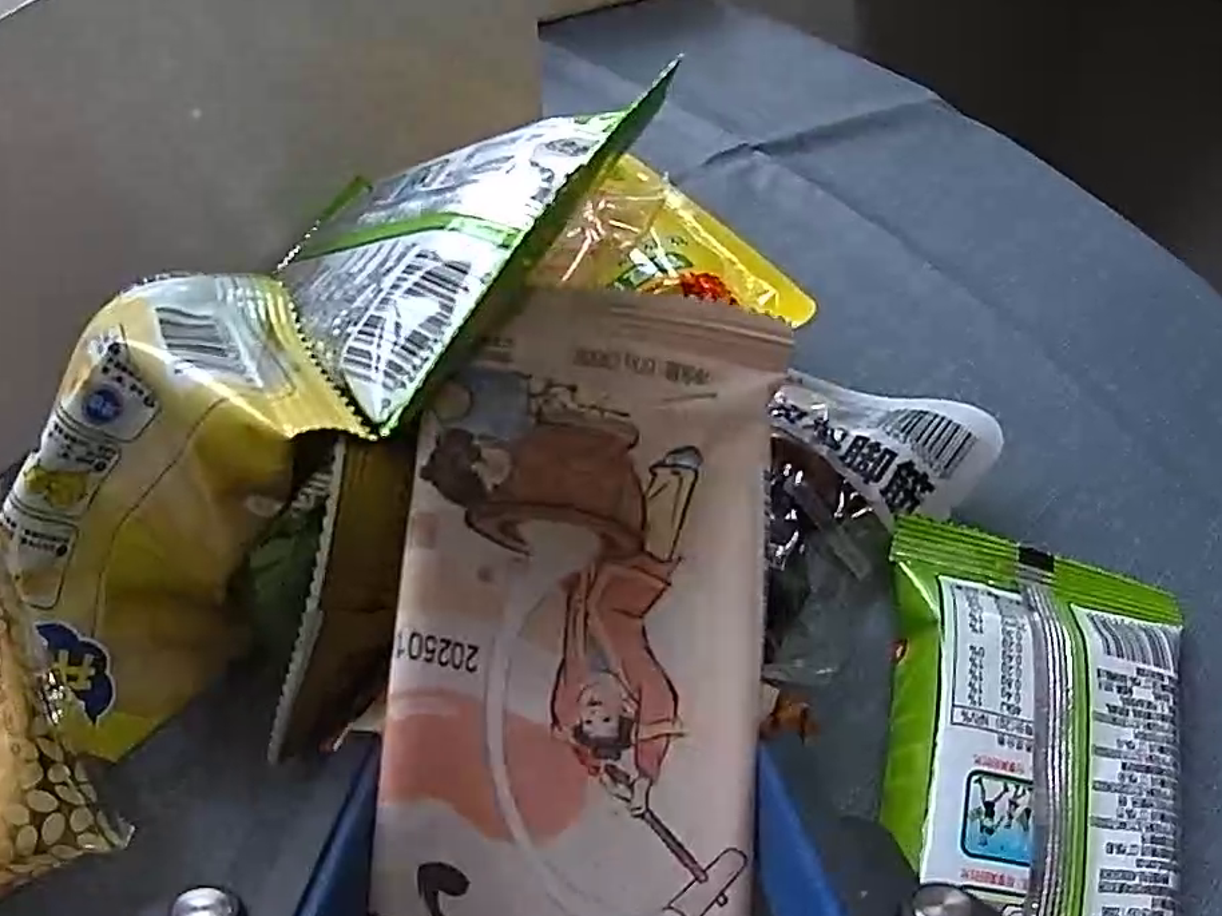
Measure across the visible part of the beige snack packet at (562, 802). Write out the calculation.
Physical size ≈ 5.2 cm
Endpoints: (380, 793), (751, 813)
Apparent size = sqrt((751 - 380)^2 + (813 - 793)^2) = 372 px
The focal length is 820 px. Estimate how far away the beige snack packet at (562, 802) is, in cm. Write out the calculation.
Distance = focal length * physical size / apparent size = 820 * 5.2 / 372 = 11.5 cm
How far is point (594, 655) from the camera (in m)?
0.117
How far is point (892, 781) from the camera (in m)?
0.145
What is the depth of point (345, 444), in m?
0.119
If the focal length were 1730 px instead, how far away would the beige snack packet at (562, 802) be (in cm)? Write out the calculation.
Distance = focal length * physical size / apparent size = 1730 * 5.2 / 372 = 24.2 cm
